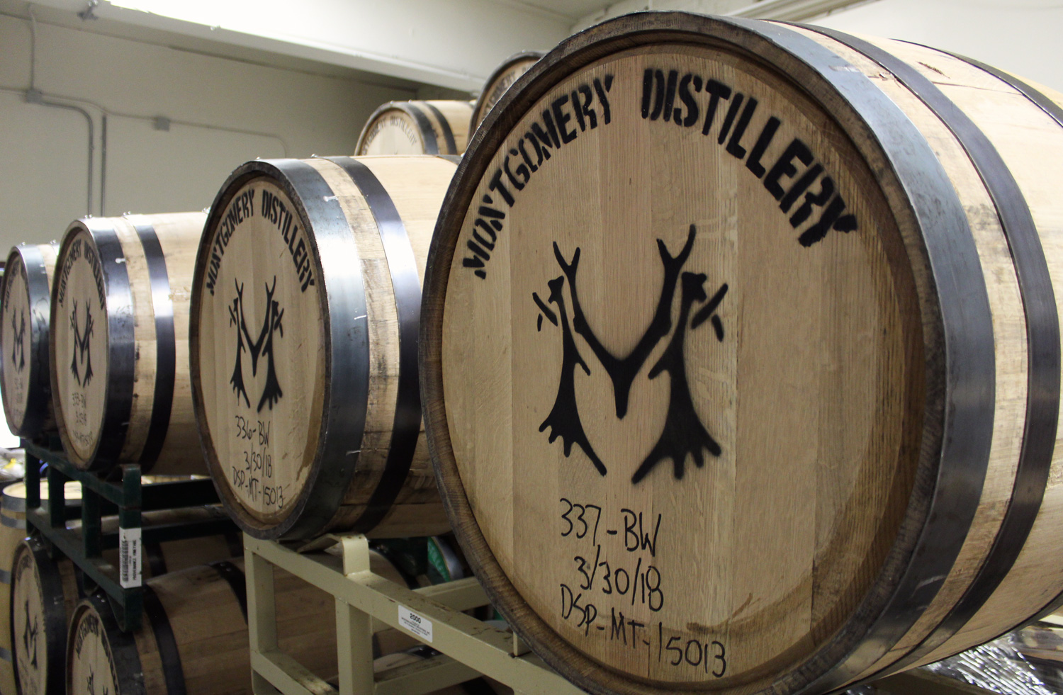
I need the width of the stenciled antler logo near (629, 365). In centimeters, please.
16.0 centimeters.
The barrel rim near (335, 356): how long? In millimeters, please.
509 millimeters.
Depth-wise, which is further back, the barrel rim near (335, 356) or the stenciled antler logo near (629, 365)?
The barrel rim.
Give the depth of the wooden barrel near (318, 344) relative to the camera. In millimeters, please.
1542 millimeters.
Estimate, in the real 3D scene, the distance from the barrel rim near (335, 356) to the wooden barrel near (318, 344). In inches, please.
2.6 inches.
